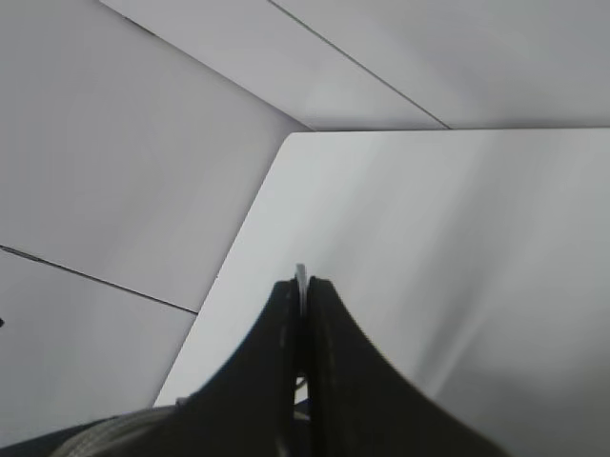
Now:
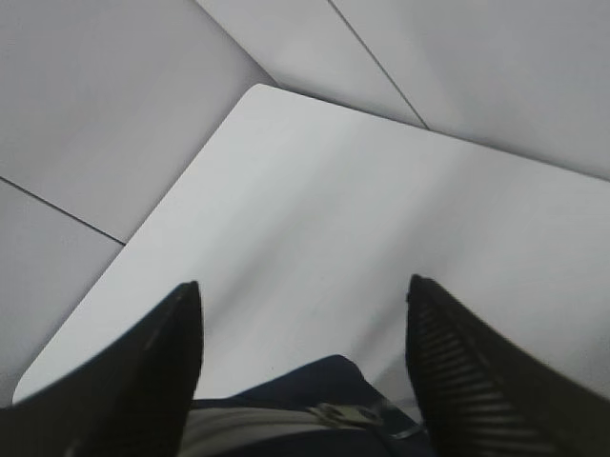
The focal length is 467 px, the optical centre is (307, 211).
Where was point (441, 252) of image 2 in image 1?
[484, 250]
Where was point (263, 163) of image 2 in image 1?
[305, 205]
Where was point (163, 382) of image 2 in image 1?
on the gripper
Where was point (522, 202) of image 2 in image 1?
[557, 176]
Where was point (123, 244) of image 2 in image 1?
[196, 313]
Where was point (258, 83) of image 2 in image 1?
[292, 132]
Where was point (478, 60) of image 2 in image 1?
[460, 40]
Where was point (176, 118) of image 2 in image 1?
[224, 183]
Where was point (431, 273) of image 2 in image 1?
[477, 275]
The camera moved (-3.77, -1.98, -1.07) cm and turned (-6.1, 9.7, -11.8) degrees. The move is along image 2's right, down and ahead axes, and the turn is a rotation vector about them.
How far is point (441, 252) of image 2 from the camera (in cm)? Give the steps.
Same point in image 1: (484, 250)
Lens distortion: small
Corrected for the turn = (484, 250) rotated by (6.1, -9.7, 11.8) degrees = (392, 225)
Shift in x = 392 − 441 = -49 px
Pixels from centre = 392 − 307 = 85 px
Depth = (focal length × move right − pixels from centre × move ahead) / shift = (467 × (-3.77) − 85 × (-1.07)) / (-49) = (-1760.59 − (-90.95)) / (-49) = -1669.64 / (-49) = 34.1 cm
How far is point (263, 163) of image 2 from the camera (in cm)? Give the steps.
Same point in image 1: (305, 205)
Lens distortion: small
Corrected for the turn = (305, 205) rotated by (6.1, -9.7, 11.8) degrees = (232, 146)
Shift in x = 232 − 263 = -31 px
Pixels from centre = 232 − 307 = -75 px
Depth = (focal length × move right − pixels from centre × move ahead) / shift = (467 × (-3.77) − (-75) × (-1.07)) / (-31) = (-1760.59 − 80.25) / (-31) = -1840.84 / (-31) = 59.4 cm
